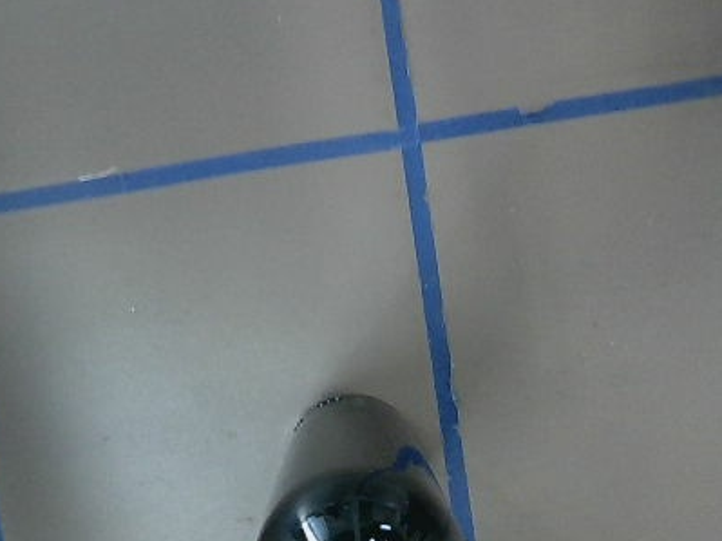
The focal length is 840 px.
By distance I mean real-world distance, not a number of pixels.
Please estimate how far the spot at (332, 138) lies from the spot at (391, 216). Roughly 4.8 cm in a straight line.
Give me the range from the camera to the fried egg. I don't see any fried egg in this image.
